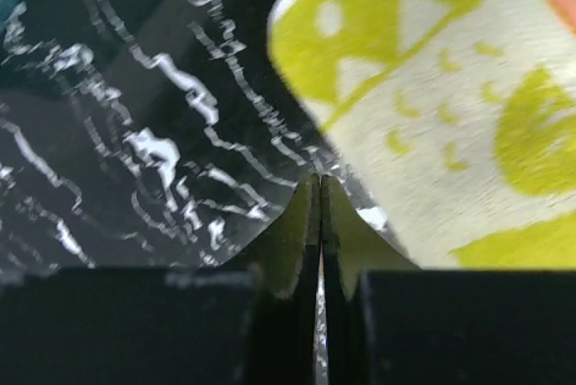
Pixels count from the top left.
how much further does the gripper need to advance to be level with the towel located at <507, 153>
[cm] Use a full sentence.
Along the gripper's pointing direction, the towel located at <507, 153> lies ahead of the fingertips by 2.1 centimeters.
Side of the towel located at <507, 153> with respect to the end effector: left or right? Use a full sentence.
The towel located at <507, 153> is positioned to the gripper's right.
